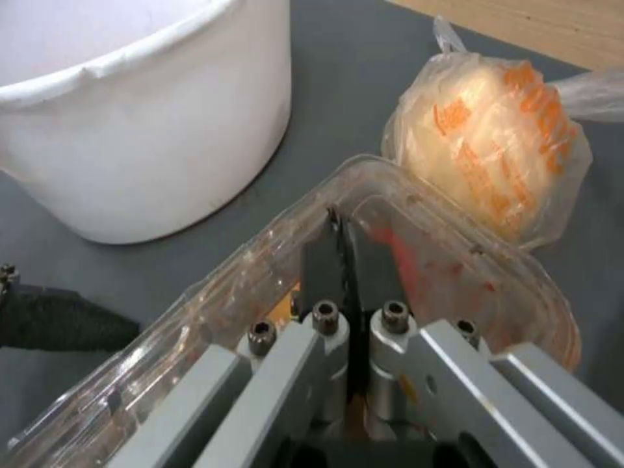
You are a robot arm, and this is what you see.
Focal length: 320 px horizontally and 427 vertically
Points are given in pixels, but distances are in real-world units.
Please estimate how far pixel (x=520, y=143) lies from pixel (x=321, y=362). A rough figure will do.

12 cm

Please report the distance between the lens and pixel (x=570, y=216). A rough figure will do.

16 cm

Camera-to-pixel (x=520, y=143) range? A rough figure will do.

14 cm

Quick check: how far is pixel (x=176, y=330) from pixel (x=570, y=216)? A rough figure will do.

21 cm

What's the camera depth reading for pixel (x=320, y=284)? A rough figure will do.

11 cm

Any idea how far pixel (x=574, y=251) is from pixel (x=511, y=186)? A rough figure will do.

5 cm

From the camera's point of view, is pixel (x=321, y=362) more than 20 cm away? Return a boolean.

False

